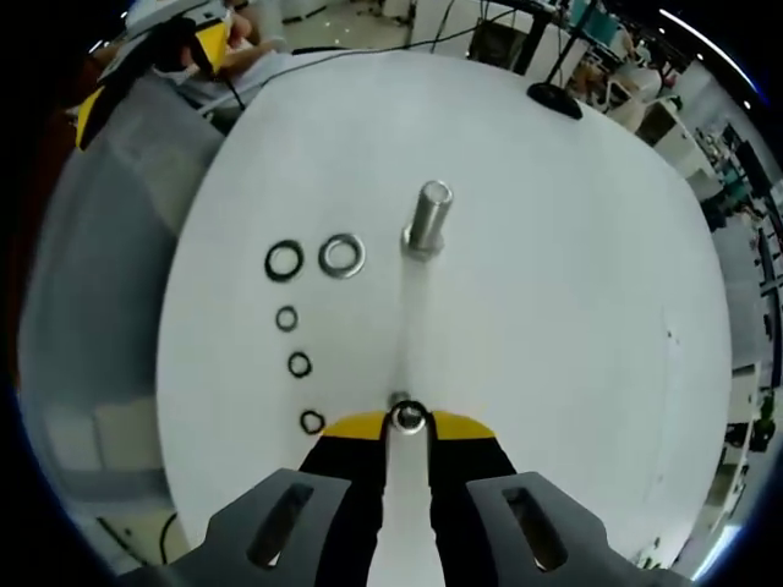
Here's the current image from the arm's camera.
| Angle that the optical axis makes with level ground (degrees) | 74 |
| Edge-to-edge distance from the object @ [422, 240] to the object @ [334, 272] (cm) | 2.8 |
